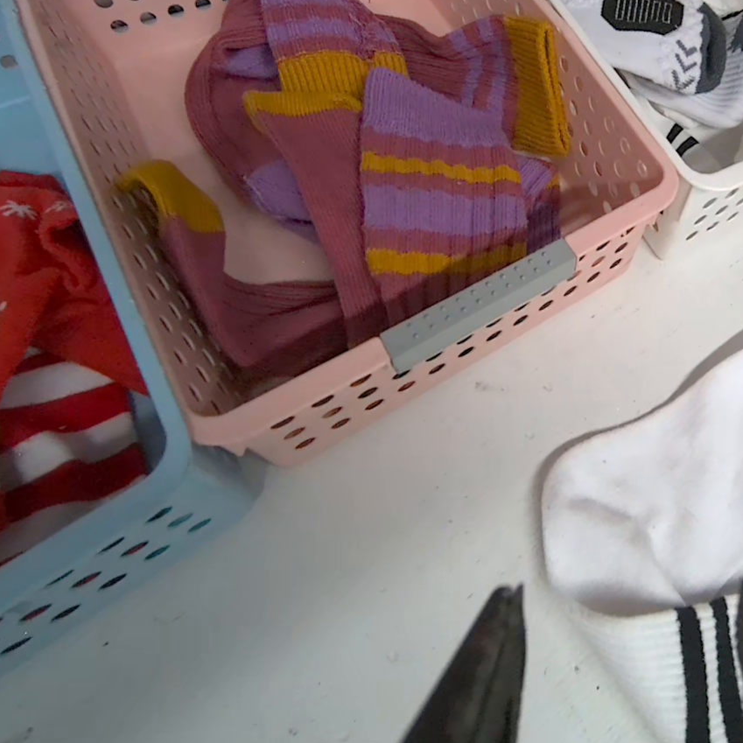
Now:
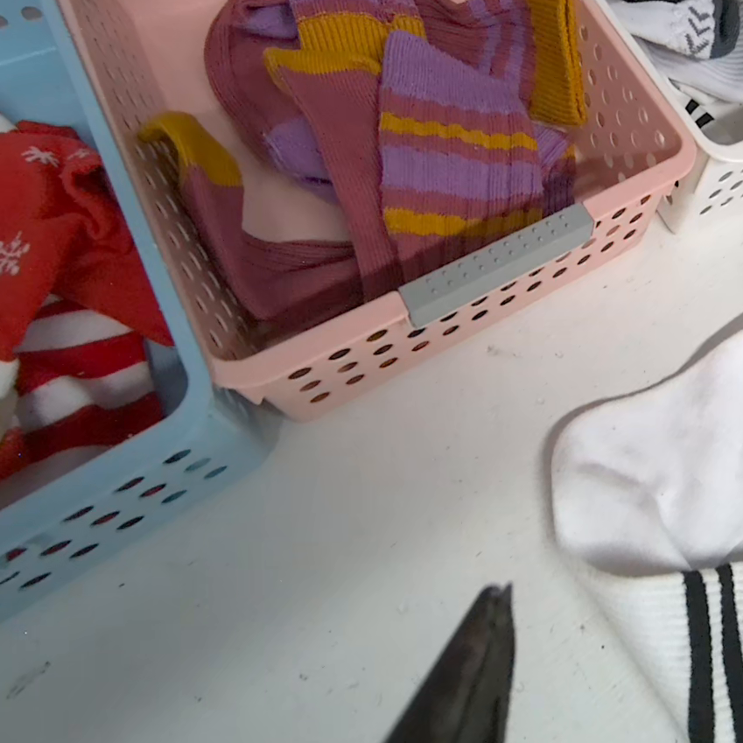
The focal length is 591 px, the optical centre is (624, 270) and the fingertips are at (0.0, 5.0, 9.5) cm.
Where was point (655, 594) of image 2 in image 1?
[649, 632]
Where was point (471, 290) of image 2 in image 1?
[454, 332]
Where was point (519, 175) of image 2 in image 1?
[503, 209]
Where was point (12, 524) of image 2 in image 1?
out of view
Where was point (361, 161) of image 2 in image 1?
[343, 201]
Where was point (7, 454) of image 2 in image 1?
out of view
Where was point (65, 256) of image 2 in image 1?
[42, 311]
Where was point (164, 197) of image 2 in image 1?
[144, 246]
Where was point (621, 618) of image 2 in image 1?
[615, 658]
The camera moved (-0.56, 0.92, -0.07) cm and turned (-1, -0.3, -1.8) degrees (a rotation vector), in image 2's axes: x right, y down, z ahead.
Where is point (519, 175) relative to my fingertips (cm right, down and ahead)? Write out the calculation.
Match in image 1: (503, 209)
Lens distortion: small, but non-square pixels can throw off triangulation
Depth: about 29.8 cm
Right of the camera: about -5.3 cm
Down from the camera: about -4.5 cm
Offset = (right, down, depth) - fingertips = (-5.3, -4.5, 29.8) - (0.0, 5.0, 9.5) = (-5.3, -9.5, 20.3) cm
Between the fingers? no
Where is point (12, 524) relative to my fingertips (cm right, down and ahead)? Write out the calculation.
Match in image 1: out of view, so can't triangulate
Depth: about 15.9 cm
Right of the camera: about -16.5 cm
Down from the camera: about 6.4 cm
Offset = (right, down, depth) - fingertips = (-16.5, 6.4, 15.9) - (0.0, 5.0, 9.5) = (-16.5, 1.4, 6.4) cm
Between the fingers? no
